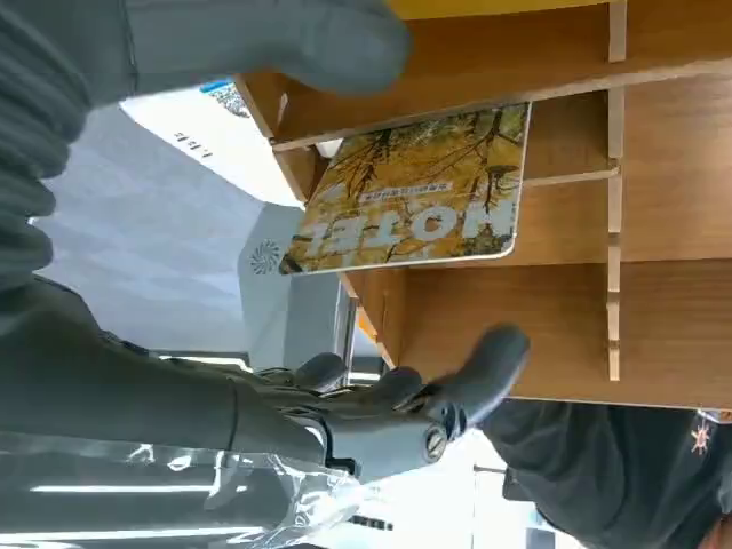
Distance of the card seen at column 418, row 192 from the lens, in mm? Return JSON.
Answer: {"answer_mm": 106}
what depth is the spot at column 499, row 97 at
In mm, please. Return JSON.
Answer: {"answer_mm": 117}
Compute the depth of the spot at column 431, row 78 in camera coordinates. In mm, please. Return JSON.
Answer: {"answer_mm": 128}
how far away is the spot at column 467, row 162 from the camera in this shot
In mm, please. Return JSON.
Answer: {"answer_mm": 107}
